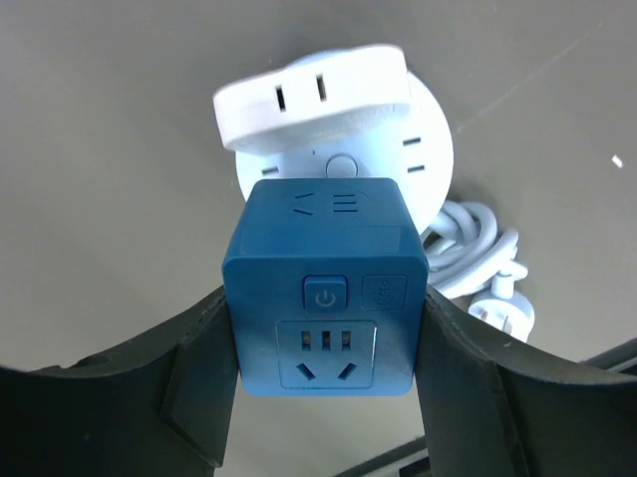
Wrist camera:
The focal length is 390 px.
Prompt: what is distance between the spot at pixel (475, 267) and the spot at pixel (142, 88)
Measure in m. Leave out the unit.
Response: 0.191

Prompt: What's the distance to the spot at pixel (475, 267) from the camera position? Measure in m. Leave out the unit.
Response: 0.189

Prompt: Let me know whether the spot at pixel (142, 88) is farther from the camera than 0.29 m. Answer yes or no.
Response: no

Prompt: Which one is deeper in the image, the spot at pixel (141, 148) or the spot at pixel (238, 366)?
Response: spot at pixel (141, 148)

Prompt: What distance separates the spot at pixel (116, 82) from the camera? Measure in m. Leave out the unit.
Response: 0.200

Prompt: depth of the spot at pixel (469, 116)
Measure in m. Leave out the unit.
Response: 0.192

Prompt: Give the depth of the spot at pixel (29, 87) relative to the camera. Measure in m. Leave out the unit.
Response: 0.205

